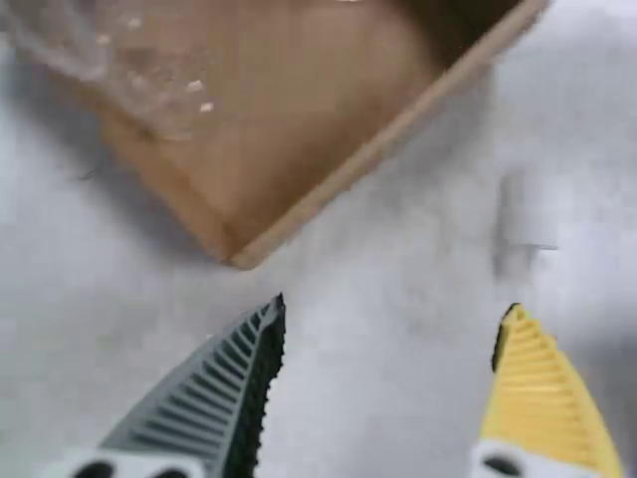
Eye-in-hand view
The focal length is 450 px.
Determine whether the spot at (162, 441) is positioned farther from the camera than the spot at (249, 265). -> nope
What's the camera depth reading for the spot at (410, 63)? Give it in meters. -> 0.211
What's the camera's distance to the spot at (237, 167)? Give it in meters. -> 0.207
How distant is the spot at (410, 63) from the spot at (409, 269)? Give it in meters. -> 0.097
